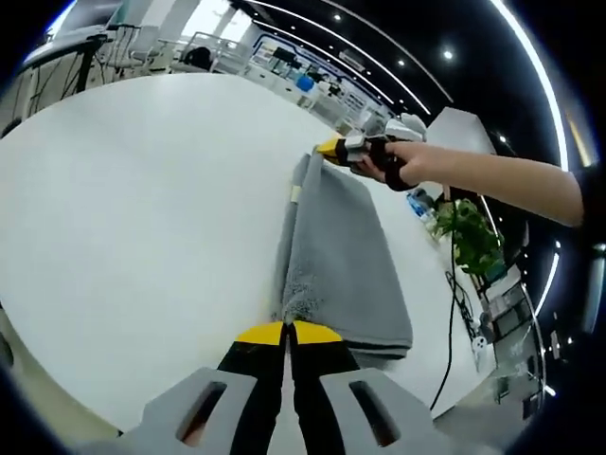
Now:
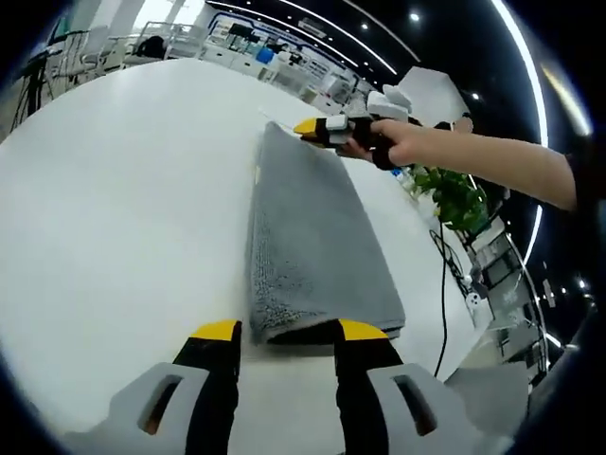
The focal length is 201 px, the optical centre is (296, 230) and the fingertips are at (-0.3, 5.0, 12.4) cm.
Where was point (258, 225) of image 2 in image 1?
[291, 237]
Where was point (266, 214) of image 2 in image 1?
[300, 226]
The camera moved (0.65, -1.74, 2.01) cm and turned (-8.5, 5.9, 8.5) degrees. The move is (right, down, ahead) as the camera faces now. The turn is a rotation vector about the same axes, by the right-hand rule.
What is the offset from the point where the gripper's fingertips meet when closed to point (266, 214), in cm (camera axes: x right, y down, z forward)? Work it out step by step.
In image 1: (300, 226)
Lens distortion: small
With the camera's turn undone = (300, 226) rotated by (8.5, -5.9, -8.5) degrees = (276, 197)
Shift in y = 197 - 214 = -17 px
Pixels from centre = 197 - 230 = -33 px
Depth = (focal length * move down - pixels from centre * move ahead) / shift = (201 * (-1.74) - (-33) * 2.01) / (-17) = (-349.74 - (-66.33)) / (-17) = -283.41 / (-17) = 16.7 cm
Right of the camera = (x - centre x) * depth / focal length = (266 - 296) * 16.7 / 201 = -2.5 cm
Down from the camera = (y - centre y) * depth / focal length = (214 - 230) * 16.7 / 201 = -1.3 cm
Offset = (right, down, depth) - fingertips = (-2.5, -1.3, 16.7) - (-0.3, 5.0, 12.4) = (-2.2, -6.3, 4.3) cm
Would the fingertips close on that exact spot? no
